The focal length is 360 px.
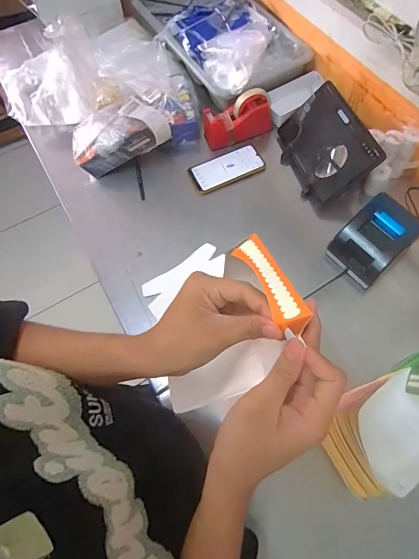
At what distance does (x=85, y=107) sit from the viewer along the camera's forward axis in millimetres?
930

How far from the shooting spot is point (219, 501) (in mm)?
308

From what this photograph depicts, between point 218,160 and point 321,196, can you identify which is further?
point 218,160

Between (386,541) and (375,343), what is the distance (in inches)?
23.87

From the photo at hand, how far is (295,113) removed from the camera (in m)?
0.807

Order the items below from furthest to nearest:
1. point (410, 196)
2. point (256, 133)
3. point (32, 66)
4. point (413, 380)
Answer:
point (32, 66) → point (256, 133) → point (410, 196) → point (413, 380)

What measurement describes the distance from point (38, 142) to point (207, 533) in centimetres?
94.3

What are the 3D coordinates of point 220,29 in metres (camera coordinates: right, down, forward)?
(0.035, -0.648, 0.875)

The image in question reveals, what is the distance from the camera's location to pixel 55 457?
0.984 ft

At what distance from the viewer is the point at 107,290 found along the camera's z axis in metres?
0.743

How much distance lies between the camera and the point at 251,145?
2.780 feet

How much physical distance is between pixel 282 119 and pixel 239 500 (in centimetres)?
80.1

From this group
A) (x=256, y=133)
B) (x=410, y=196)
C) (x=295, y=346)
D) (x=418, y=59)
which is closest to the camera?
(x=295, y=346)

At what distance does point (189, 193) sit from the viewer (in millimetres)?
819

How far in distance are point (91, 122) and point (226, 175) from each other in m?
0.315

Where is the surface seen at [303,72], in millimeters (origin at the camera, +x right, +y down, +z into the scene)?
(245, -530, 846)

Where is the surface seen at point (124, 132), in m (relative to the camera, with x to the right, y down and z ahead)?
(-0.171, -0.323, 0.777)

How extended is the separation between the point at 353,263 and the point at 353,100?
1.371 ft

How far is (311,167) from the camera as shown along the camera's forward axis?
741mm

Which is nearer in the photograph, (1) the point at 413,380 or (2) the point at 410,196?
(1) the point at 413,380

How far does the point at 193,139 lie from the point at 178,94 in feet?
0.365

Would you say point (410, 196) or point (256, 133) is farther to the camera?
point (256, 133)

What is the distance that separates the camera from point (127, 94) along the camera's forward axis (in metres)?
0.823
